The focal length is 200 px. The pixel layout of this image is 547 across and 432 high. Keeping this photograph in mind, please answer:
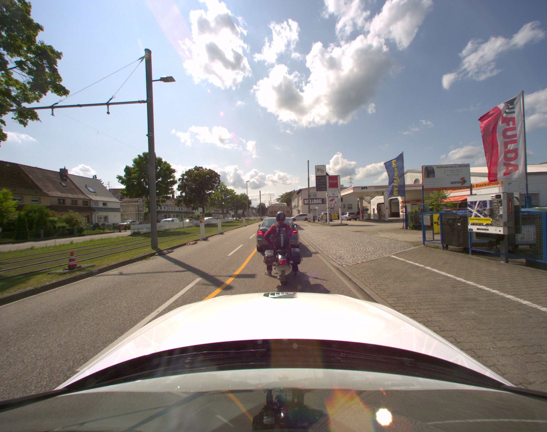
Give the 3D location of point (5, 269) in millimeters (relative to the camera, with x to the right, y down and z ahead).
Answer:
(-9792, 1941, 7365)

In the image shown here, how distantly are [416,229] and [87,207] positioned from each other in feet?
159

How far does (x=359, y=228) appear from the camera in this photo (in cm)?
1793

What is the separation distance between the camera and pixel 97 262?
7.42 metres

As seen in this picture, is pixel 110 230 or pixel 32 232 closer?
pixel 32 232

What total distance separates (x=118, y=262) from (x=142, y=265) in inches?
37.8

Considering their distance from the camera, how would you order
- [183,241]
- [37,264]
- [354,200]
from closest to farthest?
1. [37,264]
2. [183,241]
3. [354,200]

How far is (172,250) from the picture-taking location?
32.5ft

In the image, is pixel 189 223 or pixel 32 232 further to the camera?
pixel 189 223

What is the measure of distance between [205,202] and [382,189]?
3599 cm

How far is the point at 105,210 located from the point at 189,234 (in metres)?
30.3

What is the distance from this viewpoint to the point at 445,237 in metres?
7.23

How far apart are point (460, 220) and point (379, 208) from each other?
25403mm

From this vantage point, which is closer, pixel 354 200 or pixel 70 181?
pixel 70 181

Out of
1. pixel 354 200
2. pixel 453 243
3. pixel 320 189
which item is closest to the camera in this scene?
pixel 453 243

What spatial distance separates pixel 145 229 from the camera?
2311cm

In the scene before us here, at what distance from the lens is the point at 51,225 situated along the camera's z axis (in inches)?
831

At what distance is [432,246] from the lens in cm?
802

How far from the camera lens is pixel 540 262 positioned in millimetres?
4732

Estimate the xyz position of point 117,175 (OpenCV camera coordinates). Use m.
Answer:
(-18.16, -4.44, 23.30)

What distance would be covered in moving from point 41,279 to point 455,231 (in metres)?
12.2

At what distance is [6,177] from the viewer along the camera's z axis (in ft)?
88.9

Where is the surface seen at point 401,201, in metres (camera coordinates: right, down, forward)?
(22.67, -2.48, 37.48)
